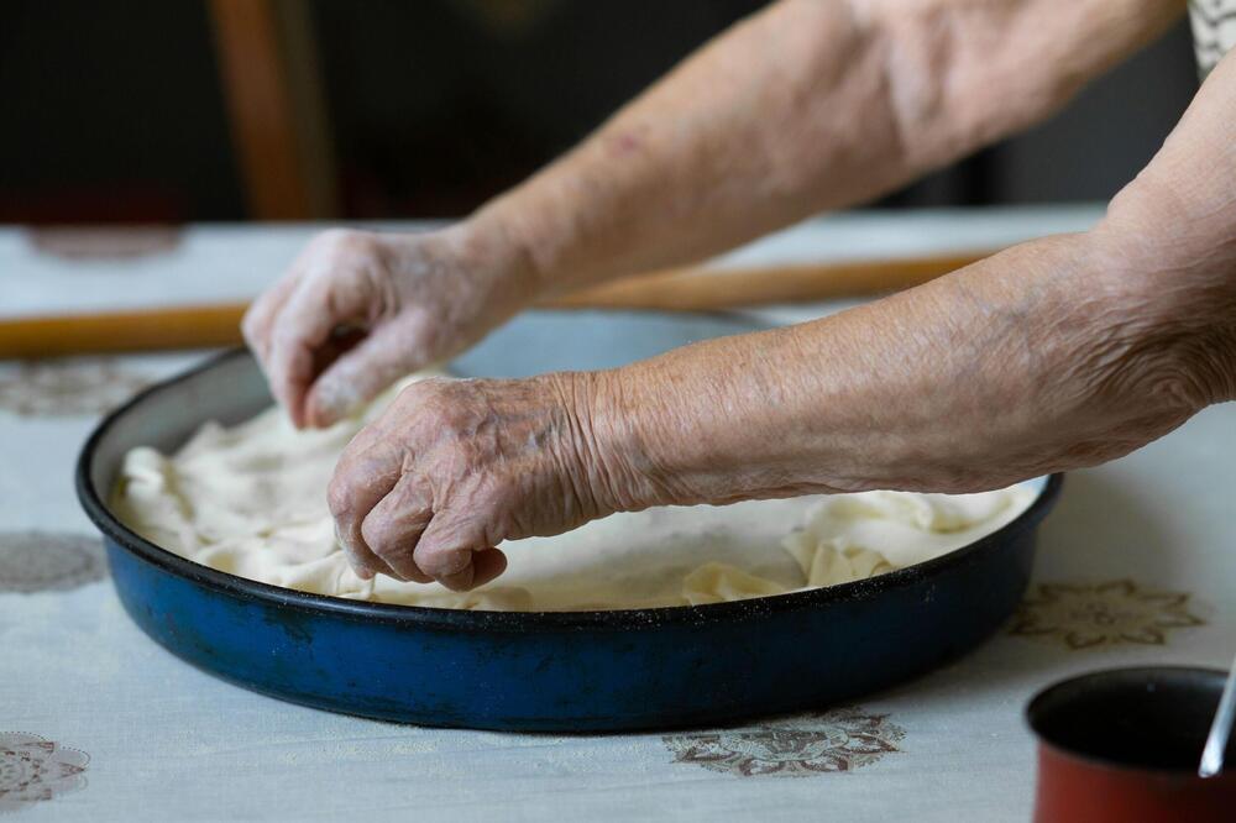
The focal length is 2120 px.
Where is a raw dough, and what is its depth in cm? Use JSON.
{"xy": [576, 570], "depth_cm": 88.6}
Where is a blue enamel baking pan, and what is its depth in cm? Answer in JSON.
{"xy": [544, 646], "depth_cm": 78.8}
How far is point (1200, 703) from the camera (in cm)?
69.2
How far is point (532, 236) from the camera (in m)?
1.055
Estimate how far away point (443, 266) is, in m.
1.032
